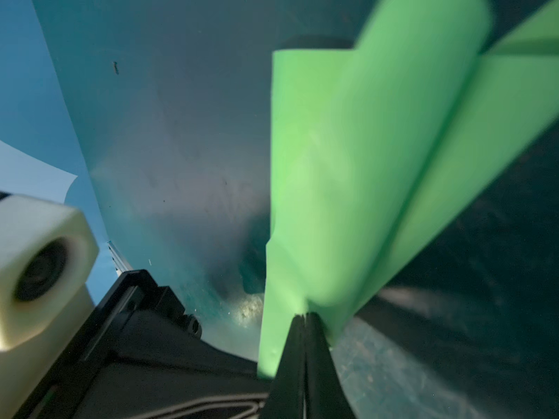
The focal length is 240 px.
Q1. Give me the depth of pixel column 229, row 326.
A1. about 20.5 centimetres

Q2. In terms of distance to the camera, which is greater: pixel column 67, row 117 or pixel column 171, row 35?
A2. pixel column 67, row 117

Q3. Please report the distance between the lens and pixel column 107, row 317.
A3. about 13.7 centimetres

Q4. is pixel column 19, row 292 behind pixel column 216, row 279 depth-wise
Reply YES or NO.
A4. NO

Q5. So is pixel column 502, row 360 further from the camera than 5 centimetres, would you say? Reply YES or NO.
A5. YES

